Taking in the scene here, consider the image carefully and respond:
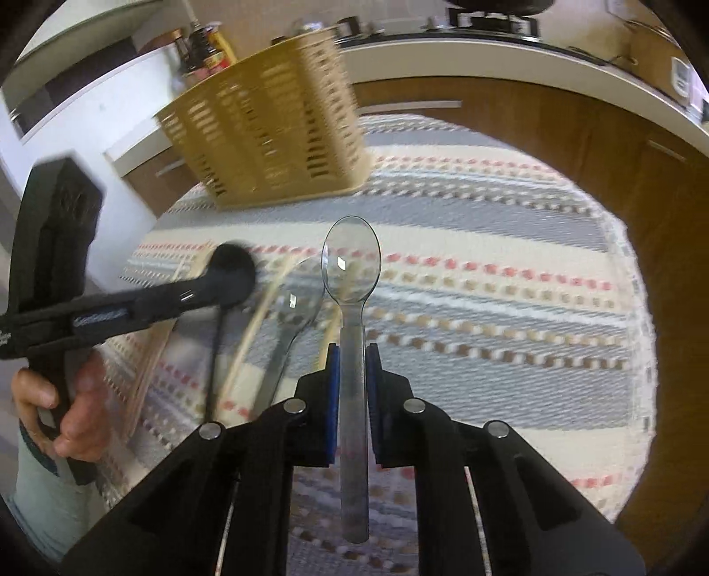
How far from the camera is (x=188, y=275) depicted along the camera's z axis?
24.2 centimetres

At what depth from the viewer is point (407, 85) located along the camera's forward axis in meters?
0.284

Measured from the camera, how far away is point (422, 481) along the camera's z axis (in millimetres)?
53

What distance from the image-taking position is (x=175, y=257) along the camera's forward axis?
273 millimetres

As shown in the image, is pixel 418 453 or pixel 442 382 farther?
pixel 442 382

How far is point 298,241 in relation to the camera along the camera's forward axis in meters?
0.220

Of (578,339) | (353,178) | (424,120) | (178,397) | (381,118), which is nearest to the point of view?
(578,339)

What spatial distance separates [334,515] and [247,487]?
0.096 metres

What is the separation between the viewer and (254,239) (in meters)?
0.240

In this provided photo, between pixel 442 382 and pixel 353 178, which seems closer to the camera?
pixel 442 382

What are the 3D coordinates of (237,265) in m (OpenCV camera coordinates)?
(-0.074, -0.015, 0.163)

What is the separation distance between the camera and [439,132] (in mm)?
260

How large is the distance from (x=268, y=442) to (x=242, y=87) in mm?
219

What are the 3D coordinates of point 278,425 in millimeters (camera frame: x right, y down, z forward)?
(-22, 40, 70)

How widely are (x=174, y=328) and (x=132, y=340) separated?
8.0 cm

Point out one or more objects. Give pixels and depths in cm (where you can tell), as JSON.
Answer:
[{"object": "mat among wooden chopsticks", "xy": [253, 336], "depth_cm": 18.1}, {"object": "clear plastic spoon", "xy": [352, 266]}, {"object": "counter", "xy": [531, 66]}]

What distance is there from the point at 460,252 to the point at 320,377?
0.418ft

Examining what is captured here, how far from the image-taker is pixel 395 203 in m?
0.214
